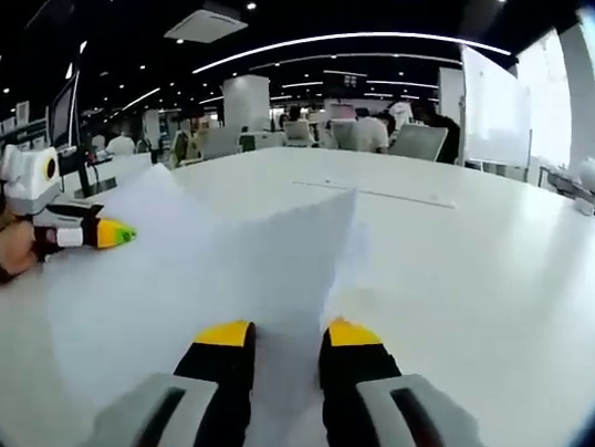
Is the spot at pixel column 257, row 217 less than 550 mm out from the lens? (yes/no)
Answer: Yes.
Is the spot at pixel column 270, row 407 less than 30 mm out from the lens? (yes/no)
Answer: No.
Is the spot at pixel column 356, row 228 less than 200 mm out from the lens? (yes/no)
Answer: No.
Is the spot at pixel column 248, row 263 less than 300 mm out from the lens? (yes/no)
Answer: Yes.
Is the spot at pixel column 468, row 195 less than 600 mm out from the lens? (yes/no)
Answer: Yes.
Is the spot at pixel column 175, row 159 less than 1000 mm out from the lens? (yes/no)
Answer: No.
